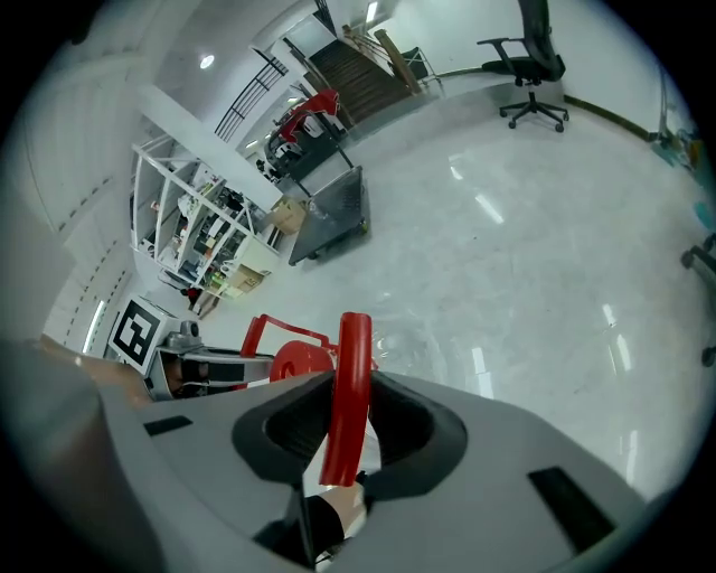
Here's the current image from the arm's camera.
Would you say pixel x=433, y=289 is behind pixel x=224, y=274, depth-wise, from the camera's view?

no

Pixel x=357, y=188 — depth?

I'd estimate 1.065 meters.

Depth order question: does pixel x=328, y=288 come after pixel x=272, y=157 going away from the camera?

no

